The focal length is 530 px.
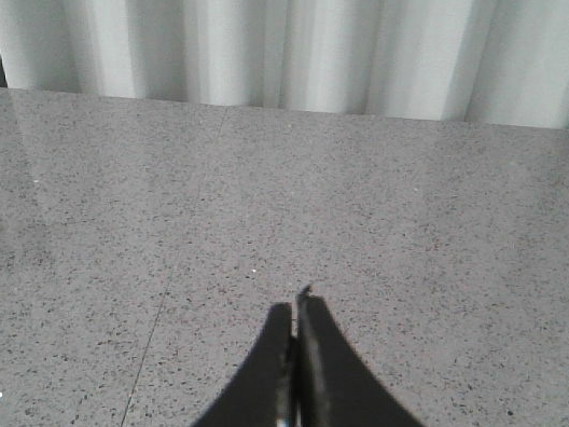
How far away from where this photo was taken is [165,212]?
19.07 inches

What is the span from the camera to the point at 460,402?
34.5 cm

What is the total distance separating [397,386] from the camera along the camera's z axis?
35.1 centimetres

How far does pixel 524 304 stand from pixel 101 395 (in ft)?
1.029

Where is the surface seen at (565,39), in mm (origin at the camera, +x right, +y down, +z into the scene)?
(331, -205, 622)

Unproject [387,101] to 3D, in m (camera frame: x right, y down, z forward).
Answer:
(0.136, -0.148, 0.698)

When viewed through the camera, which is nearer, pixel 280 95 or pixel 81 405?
pixel 81 405

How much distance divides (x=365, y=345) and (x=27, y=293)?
0.816ft

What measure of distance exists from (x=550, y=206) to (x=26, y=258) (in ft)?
1.584

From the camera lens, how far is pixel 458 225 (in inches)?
19.51

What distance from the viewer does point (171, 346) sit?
365 mm

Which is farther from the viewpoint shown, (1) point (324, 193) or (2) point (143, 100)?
(2) point (143, 100)

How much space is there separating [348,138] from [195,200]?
21.3cm

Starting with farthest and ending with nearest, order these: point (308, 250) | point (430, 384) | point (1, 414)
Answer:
point (308, 250), point (430, 384), point (1, 414)

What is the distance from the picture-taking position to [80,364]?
0.350 meters

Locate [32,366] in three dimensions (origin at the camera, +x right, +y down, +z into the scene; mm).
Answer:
(-161, 97, 347)

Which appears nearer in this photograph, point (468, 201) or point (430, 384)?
point (430, 384)

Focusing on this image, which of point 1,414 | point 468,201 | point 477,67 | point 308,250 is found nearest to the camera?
point 1,414

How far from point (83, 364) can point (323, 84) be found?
1.445 ft

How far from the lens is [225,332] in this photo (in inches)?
14.88

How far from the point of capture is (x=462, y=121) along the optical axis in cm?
71.2

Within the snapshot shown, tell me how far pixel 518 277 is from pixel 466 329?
0.275 feet

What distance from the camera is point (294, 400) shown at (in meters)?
0.090
